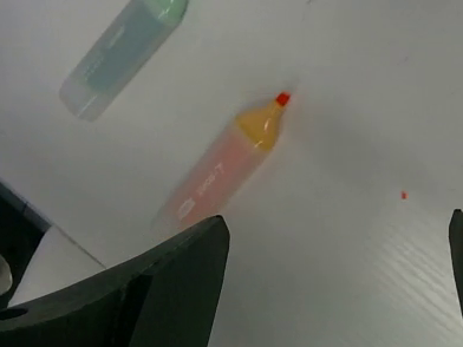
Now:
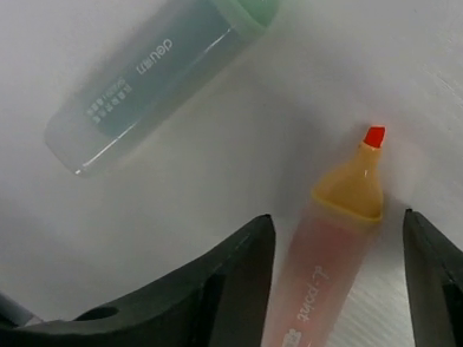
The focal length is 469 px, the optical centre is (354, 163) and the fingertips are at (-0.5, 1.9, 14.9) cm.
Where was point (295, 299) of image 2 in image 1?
[198, 180]
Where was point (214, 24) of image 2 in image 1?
[148, 19]
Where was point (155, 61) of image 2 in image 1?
[115, 41]
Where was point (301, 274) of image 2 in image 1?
[208, 165]
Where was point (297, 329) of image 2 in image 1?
[193, 199]
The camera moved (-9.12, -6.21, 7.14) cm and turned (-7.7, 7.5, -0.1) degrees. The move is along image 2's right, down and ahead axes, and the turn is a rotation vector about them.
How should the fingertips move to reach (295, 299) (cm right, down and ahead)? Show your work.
Match in image 1: (198, 180)
Lens distortion: small
Corrected for the turn = (198, 180) rotated by (7.7, -7.5, 0.1) degrees = (125, 116)
Shift in y = 116 - 299 = -183 px
Pixels from centre = 116 - 163 = -47 px
Depth = (focal length · move down - pixels from centre · move ahead) / shift = (469 · (-6.21) - (-47) · 7.14) / (-183) = (-2912.49 - (-335.58)) / (-183) = -2576.91 / (-183) = 14.1 cm
Right of the camera = (x - centre x) · depth / focal length = (295 - 354) · 14.1 / 469 = -1.8 cm
Down from the camera = (y - centre y) · depth / focal length = (299 - 163) · 14.1 / 469 = 4.1 cm
From the fingertips = (right, down, depth) - fingertips = (-1.8, 4.1, 14.1) - (-0.5, 1.9, 14.9) = (-1.3, 2.2, -0.8) cm
Between the fingers? yes
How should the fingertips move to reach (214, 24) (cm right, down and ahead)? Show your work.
Match in image 1: (148, 19)
Lens distortion: small
Corrected for the turn = (148, 19) rotated by (7.7, -7.5, 0.1) degrees = (56, -68)
Shift in x = 56 - 214 = -158 px
Pixels from centre = 56 - 354 = -298 px
Depth = (focal length · move right - pixels from centre · move ahead) / shift = (469 · (-9.12) - (-298) · 7.14) / (-158) = (-4277.28 - (-2127.72)) / (-158) = -2149.56 / (-158) = 13.6 cm
Right of the camera = (x - centre x) · depth / focal length = (214 - 354) · 13.6 / 469 = -4.1 cm
Down from the camera = (y - centre y) · depth / focal length = (24 - 163) · 13.6 / 469 = -4.0 cm
From the fingertips = (right, down, depth) - fingertips = (-4.1, -4.0, 13.6) - (-0.5, 1.9, 14.9) = (-3.6, -5.9, -1.3) cm
Between the fingers? no
